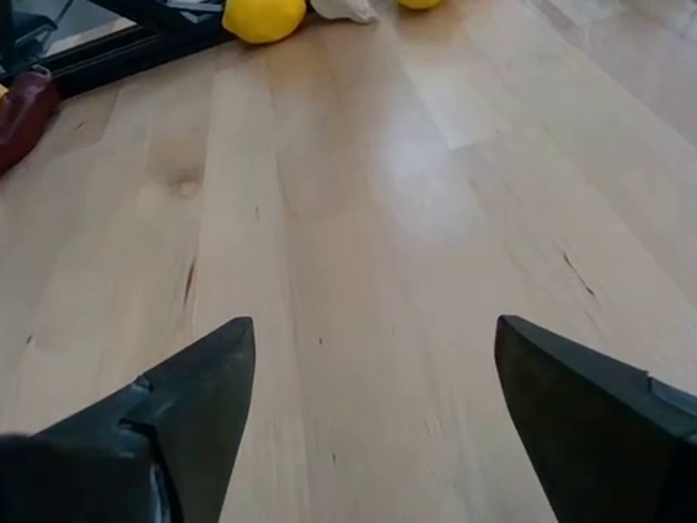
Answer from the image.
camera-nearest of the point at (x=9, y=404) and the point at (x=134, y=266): point at (x=9, y=404)
